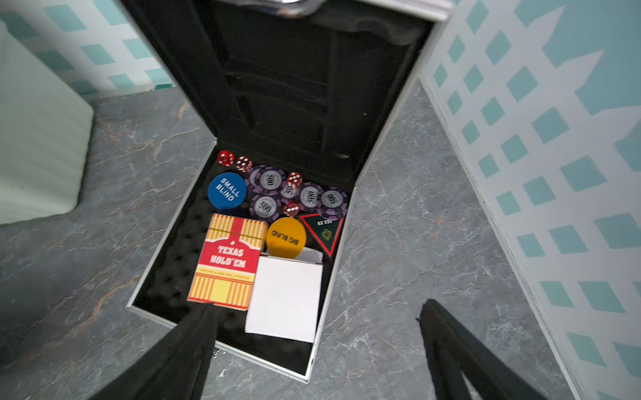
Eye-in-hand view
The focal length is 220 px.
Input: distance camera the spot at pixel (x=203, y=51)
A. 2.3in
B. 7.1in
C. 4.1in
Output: B
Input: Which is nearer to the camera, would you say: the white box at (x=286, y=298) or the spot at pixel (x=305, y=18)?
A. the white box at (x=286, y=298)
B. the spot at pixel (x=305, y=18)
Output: B
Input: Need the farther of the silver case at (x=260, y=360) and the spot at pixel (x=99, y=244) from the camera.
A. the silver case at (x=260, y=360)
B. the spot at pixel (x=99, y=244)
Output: B
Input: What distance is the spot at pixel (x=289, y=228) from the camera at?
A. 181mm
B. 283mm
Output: B
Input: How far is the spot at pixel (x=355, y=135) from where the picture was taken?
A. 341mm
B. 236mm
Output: B
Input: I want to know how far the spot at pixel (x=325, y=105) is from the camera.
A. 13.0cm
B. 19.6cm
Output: B
